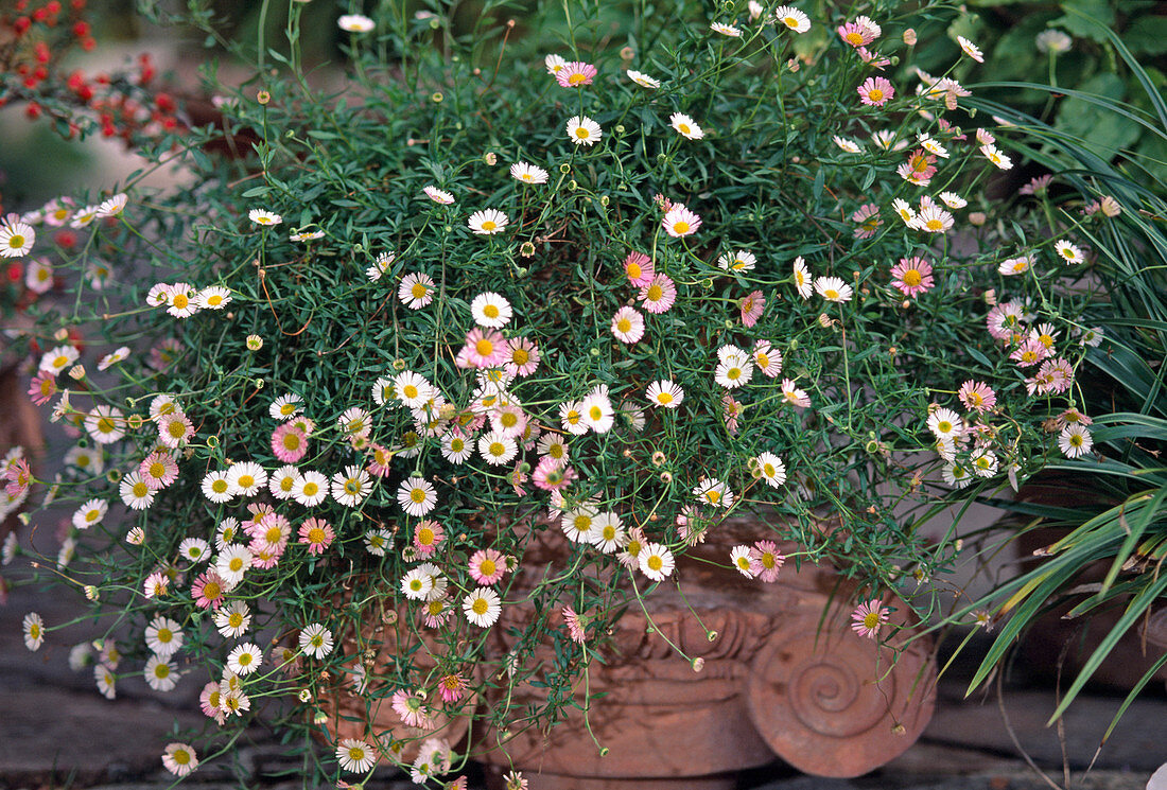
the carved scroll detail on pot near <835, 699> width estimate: 8.7 cm
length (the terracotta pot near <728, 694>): 29.0 cm
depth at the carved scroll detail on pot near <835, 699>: 55.0 cm
